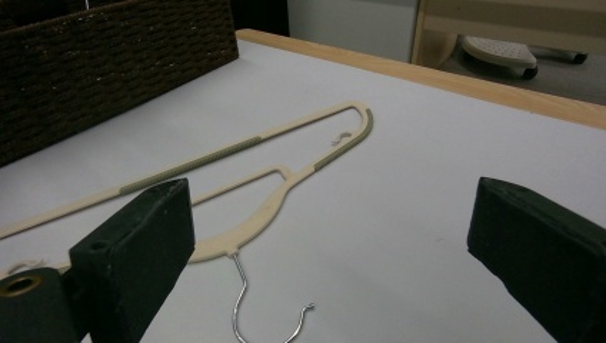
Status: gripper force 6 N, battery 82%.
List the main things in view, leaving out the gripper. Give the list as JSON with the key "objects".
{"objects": ["clothes hanger", "woven basket", "table"]}
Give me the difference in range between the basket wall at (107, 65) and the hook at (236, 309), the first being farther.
About 17.6 centimeters
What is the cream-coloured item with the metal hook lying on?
a white tabletop
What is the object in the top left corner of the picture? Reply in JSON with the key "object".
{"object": "dark brown woven basket"}
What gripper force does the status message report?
6 N
